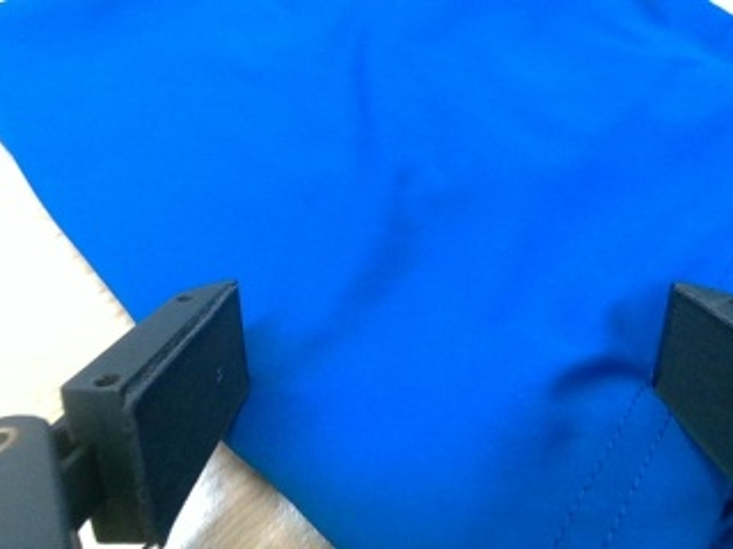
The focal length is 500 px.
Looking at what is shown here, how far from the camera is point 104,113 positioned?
132 mm

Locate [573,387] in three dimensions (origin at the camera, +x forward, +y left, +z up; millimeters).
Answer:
(90, -39, -21)

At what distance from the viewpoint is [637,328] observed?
94 millimetres

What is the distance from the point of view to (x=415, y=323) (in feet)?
0.325

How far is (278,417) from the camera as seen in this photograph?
93mm

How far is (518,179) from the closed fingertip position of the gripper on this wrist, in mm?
35

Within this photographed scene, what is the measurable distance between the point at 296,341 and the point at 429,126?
0.212 ft

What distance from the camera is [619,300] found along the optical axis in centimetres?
9.7

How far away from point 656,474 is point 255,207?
0.316 ft

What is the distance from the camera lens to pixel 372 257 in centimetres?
10.5

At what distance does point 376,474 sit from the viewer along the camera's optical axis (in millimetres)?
87

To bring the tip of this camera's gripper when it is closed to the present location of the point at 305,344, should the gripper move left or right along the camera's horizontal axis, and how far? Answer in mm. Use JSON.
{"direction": "left", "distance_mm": 31}

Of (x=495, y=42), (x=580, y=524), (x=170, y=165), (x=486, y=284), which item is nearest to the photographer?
(x=580, y=524)

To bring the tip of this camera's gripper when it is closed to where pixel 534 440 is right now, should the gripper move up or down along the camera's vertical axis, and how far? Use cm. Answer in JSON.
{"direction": "down", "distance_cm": 2.2}

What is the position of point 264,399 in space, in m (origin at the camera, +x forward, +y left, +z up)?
(0.095, 0.019, -0.023)

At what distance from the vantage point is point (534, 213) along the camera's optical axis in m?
0.110

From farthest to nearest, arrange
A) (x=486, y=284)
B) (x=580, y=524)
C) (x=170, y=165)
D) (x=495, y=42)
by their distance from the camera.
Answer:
(x=495, y=42) > (x=170, y=165) > (x=486, y=284) > (x=580, y=524)

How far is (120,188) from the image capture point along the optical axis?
11.8 cm

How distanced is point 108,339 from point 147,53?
8.3 cm

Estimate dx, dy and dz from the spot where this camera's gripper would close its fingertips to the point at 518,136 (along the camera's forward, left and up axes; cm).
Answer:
(1.0, -1.9, 4.2)

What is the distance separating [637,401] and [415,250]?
5.2cm

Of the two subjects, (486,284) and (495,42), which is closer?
(486,284)

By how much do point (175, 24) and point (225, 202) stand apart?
0.235 ft

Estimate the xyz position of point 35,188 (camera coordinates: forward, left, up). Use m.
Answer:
(0.118, 0.074, 0.019)

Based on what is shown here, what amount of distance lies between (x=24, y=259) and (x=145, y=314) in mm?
44

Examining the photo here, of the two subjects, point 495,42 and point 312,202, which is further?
point 495,42
